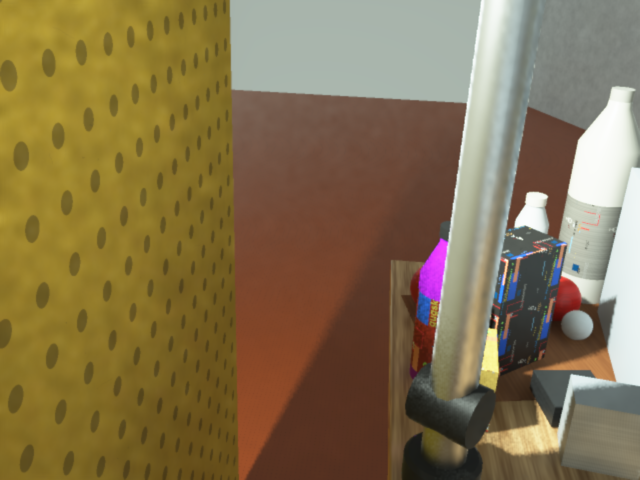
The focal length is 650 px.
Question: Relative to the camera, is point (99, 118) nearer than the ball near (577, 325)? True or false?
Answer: True

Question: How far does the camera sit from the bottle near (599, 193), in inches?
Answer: 35.9

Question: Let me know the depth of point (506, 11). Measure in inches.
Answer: 17.7

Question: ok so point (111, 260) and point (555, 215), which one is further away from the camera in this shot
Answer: point (555, 215)

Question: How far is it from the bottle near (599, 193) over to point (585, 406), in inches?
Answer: 15.1

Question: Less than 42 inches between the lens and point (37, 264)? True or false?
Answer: True

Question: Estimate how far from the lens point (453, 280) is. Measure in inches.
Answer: 21.1

